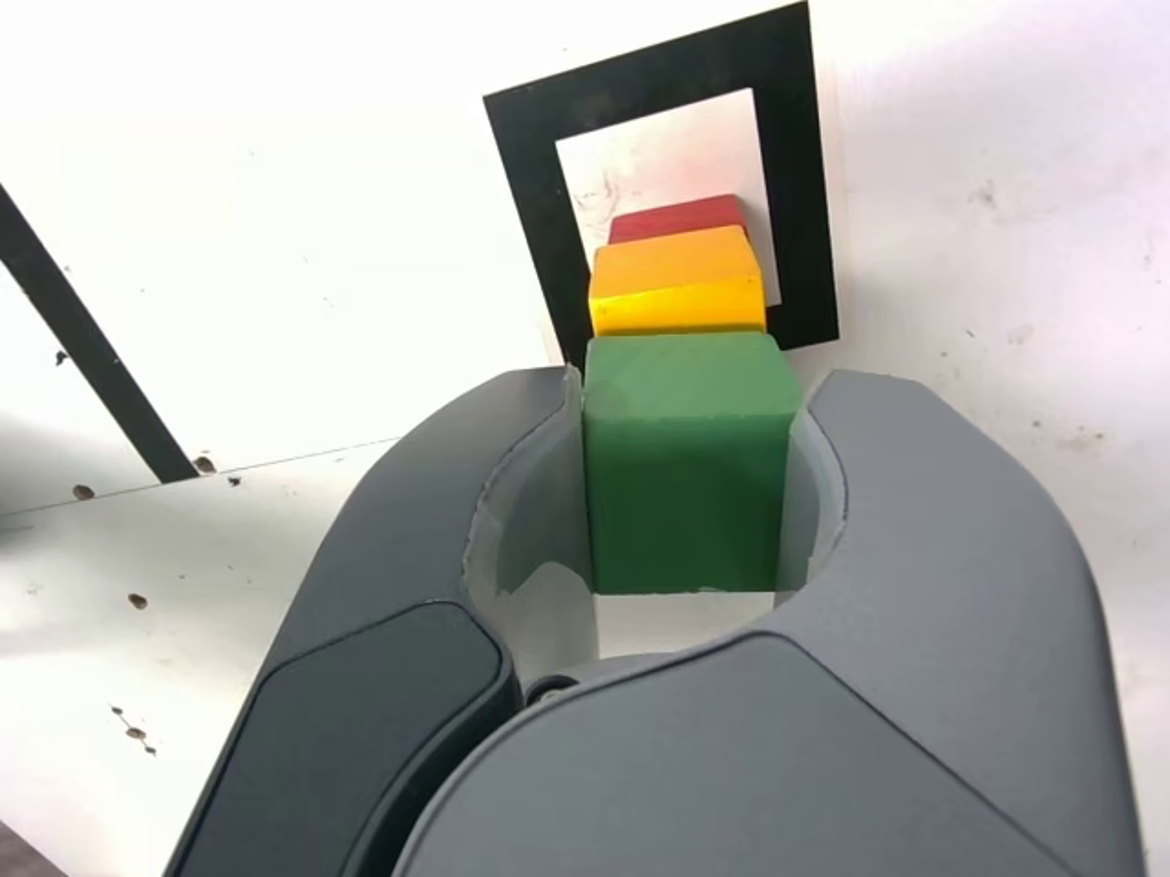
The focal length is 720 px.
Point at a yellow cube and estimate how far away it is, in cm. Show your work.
Position in the image: (691, 282)
Edges: (590, 285), (762, 277)
Span in pixels = √((762 - 590)² + (285 - 277)²) = 172 px
Real span ≈ 4.1 cm
Depth = focal length × real span / span in pixels = 720 × 4.1 / 172 = 17.2 cm
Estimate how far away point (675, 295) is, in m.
0.16
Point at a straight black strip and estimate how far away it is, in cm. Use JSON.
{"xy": [26, 256], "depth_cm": 25.8}
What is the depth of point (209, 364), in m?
0.28
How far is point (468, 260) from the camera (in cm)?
24.6
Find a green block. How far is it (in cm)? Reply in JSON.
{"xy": [701, 512], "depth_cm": 12.0}
